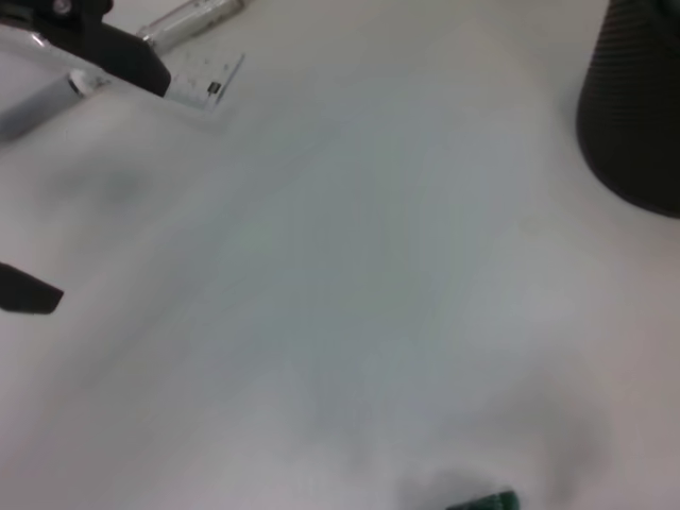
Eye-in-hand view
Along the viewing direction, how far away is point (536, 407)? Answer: 22.8 cm
